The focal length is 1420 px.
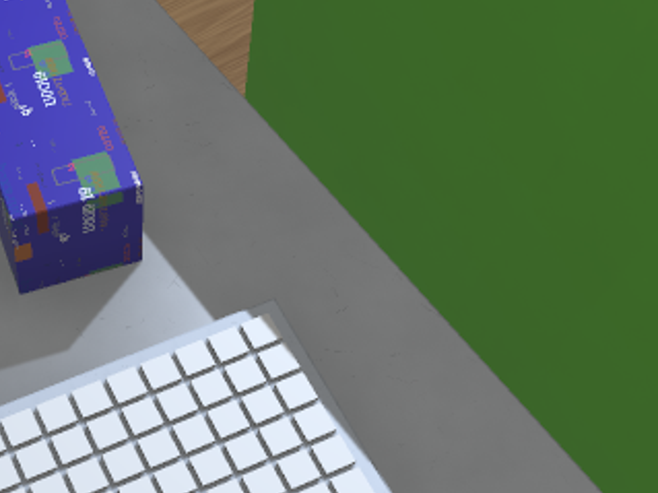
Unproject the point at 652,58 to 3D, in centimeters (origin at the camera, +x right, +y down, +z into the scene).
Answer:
(23.1, -13.6, 106.8)

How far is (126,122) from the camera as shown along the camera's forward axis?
0.820m

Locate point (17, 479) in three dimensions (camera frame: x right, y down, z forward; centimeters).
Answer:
(-14.9, 11.2, 67.0)

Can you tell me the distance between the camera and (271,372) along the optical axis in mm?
720

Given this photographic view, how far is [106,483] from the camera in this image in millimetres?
675

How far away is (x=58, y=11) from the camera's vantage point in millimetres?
768

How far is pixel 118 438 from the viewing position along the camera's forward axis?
0.689 m

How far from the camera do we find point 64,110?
0.730 meters

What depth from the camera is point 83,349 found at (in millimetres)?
733

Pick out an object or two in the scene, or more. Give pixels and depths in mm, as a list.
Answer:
- box (29, 106): 729 mm

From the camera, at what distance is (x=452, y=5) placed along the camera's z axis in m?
1.232
